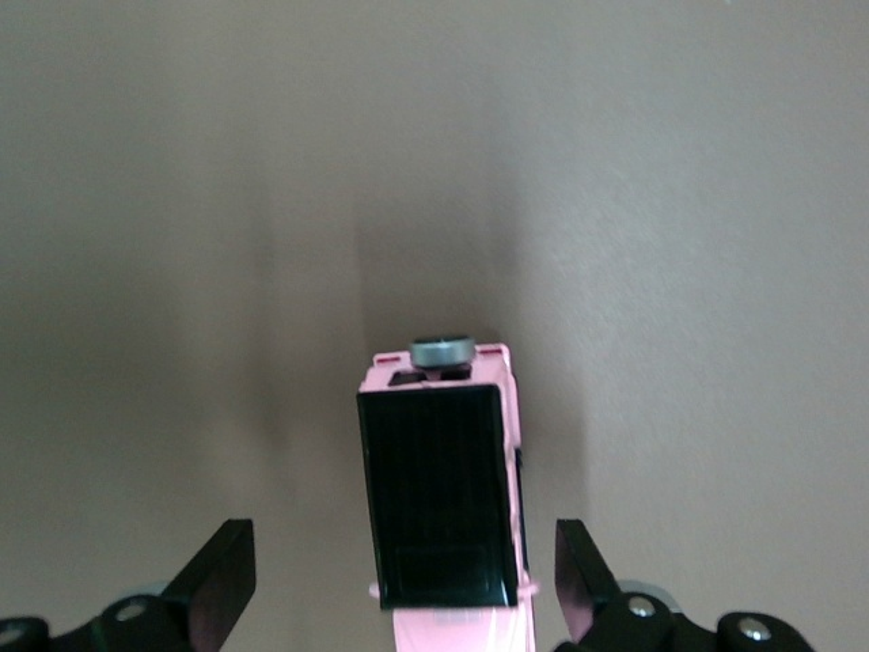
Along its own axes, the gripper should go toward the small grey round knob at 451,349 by one centimetre right and six centimetres up.
